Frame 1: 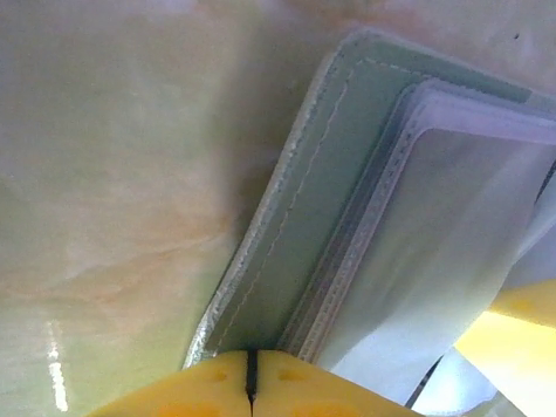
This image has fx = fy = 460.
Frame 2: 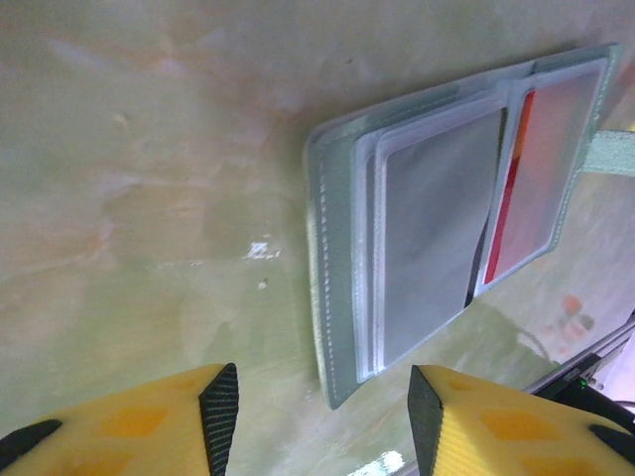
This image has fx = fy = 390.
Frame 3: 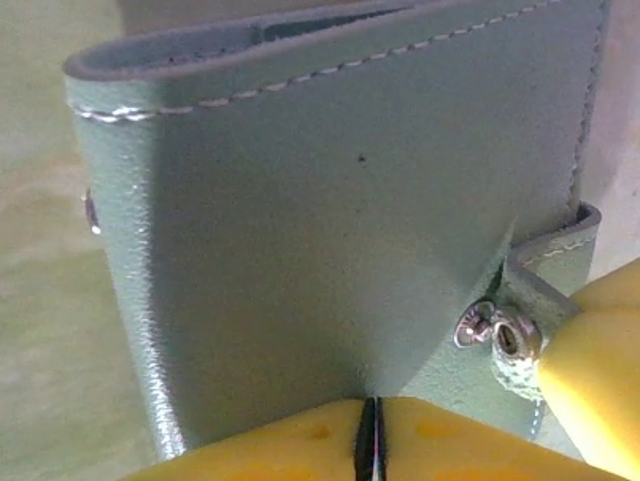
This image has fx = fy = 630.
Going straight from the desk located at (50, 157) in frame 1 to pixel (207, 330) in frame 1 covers 4 cm.
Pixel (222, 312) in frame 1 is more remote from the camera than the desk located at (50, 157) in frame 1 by 3 cm.
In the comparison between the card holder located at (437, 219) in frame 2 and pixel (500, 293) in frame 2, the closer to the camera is the card holder located at (437, 219) in frame 2.
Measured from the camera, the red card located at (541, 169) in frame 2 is 18 cm away.
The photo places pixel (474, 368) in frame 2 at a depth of 24 cm.
